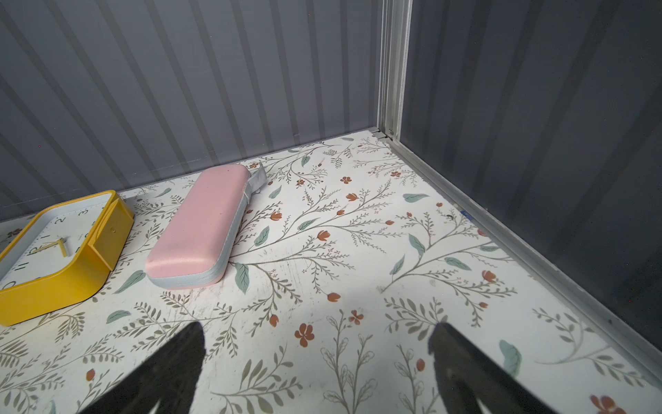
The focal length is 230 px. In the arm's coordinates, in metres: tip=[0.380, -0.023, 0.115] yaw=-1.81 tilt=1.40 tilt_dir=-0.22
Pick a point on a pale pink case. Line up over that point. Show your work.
Pale pink case: at (189, 255)
Spot straight below the gripper: below the picture
Gap right in the picture ≈ -0.136 m
Gap up in the picture ≈ 0.105 m
Picture right, in the arm's axes = (cos(yaw), sin(yaw)) = (cos(-1.81), sin(-1.81)) = (-0.237, -0.972)
Picture up, in the arm's axes = (-sin(yaw), cos(yaw)) = (0.972, -0.237)
Move = gap right × picture right + gap up × picture up = -0.136 × (-0.237, -0.972) + 0.105 × (0.972, -0.237) = (0.134, 0.107) m
Goal = tip + move = (0.380, -0.023) + (0.134, 0.107) = (0.514, 0.084) m
Length of the move = √(0.134² + 0.107²) = 0.171 m
Lined up before moving (within 0.02 m)? 0.171 ≥ 0.02, so no
